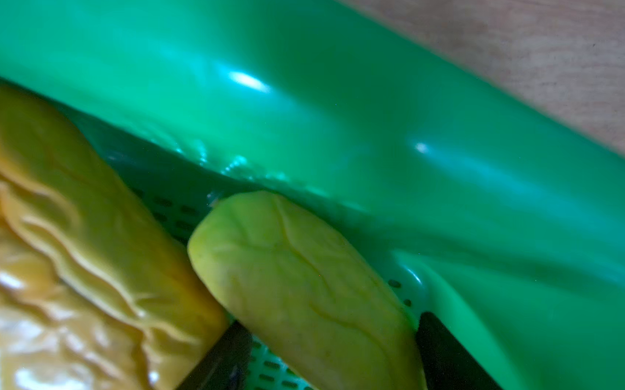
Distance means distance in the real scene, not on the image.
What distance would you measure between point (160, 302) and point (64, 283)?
0.026 metres

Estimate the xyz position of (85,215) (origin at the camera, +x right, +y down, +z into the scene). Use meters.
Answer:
(-0.069, 0.006, 0.080)

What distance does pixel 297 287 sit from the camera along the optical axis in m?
0.080

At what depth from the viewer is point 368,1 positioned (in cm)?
11.4

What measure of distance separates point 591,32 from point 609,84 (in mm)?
29

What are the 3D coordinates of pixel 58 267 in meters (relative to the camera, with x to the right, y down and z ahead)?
(-0.073, 0.019, 0.077)

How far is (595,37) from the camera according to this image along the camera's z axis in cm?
12.3

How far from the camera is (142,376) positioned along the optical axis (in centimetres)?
7.5

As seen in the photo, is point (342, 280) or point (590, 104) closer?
point (342, 280)

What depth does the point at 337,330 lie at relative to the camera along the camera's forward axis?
0.078 m

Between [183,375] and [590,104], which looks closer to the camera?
[183,375]

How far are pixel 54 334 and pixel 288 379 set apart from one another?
9.1 centimetres

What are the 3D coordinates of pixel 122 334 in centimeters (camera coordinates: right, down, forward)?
(-5.5, 3.8, 7.7)

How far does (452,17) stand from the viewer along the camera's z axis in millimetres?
117

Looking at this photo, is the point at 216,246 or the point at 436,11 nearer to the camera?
the point at 216,246

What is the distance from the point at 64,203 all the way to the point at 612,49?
25.7 centimetres

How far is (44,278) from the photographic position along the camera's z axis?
76mm

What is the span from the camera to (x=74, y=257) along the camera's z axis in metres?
0.078

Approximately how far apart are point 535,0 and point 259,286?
18.5 cm

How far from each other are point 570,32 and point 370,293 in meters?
0.169

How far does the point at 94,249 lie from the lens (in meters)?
0.079
